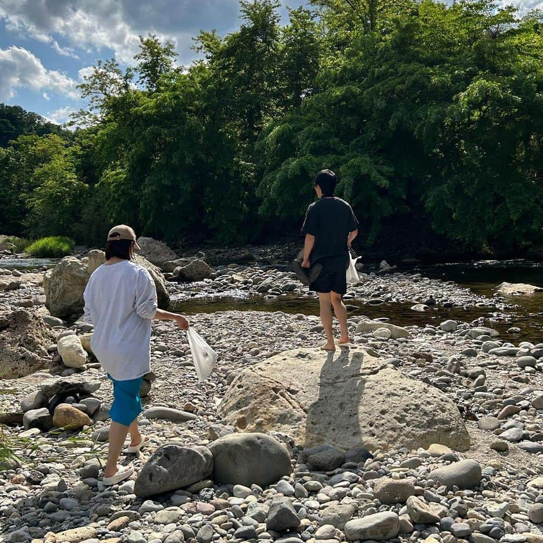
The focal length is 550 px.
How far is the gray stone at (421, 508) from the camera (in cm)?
333.8
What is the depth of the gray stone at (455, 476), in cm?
385.2
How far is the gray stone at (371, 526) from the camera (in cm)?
319.3
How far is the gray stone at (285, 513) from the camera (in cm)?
327.0
